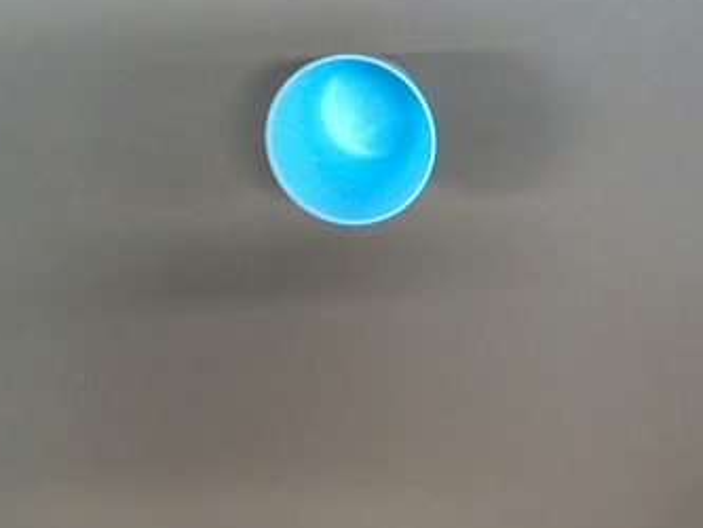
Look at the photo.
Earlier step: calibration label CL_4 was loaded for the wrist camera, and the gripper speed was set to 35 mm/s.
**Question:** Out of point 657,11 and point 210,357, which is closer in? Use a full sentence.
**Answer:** The nearer to the camera, of point 657,11 and point 210,357, is point 657,11.

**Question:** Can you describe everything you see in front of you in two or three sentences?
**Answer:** A round, bright blue cup-like object with a pale rim is seen from above on a plain grey-brown surface. Soft shadows spread out around it, and the rest of the surface is bare.

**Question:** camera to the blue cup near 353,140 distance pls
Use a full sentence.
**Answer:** The camera is separated from the blue cup near 353,140 by 0.461 meters.

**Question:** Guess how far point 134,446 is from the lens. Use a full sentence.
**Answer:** Point 134,446 lies at roughly 0.562 meters from the camera.

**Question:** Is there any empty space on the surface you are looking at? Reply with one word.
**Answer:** Yes

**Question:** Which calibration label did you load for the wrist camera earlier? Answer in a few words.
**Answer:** Calibration label CL_4

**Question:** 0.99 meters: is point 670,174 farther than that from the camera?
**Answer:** No.

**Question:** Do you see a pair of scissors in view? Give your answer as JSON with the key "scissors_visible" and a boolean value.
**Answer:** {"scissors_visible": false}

